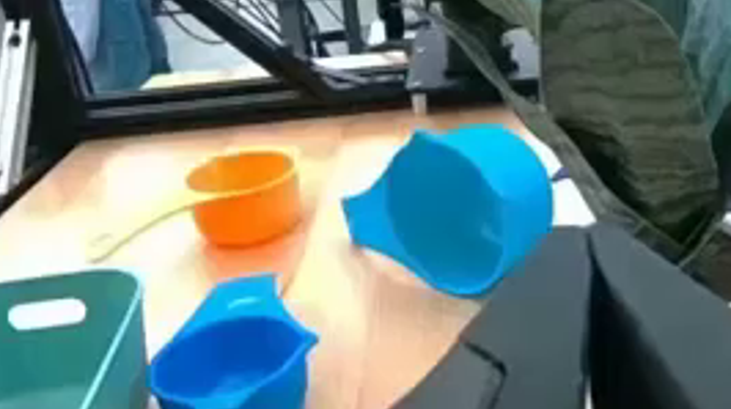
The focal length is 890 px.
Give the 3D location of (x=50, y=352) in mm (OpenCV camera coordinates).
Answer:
(-142, 67, 439)

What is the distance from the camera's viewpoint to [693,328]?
0.246 ft

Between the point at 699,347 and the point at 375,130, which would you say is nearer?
the point at 699,347

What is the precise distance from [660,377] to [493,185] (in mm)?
388

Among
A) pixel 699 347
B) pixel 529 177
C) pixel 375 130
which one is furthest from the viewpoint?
pixel 375 130

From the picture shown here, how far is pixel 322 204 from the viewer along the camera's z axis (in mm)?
620

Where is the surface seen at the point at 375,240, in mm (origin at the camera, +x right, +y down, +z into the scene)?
(7, 18, 481)

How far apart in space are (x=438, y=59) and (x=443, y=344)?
0.413m

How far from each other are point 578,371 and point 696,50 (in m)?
0.253

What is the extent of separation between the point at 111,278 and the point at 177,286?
11.9 centimetres

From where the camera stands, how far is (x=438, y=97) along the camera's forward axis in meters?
0.757

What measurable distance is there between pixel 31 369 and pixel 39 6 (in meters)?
0.455

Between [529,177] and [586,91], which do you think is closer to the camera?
[586,91]

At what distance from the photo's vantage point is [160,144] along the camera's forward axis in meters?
0.810

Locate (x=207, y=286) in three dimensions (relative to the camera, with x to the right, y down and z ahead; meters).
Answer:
(-0.088, 0.046, 0.536)

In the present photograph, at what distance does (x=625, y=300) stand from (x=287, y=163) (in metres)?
0.510

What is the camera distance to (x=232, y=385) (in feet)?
1.386

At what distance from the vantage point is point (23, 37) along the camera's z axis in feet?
2.620

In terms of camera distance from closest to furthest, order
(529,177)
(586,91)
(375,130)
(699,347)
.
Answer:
(699,347)
(586,91)
(529,177)
(375,130)

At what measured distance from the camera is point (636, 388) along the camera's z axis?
0.081 metres

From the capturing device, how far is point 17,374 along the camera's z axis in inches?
17.35

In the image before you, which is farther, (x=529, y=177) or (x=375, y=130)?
(x=375, y=130)

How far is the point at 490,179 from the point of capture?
0.459 metres
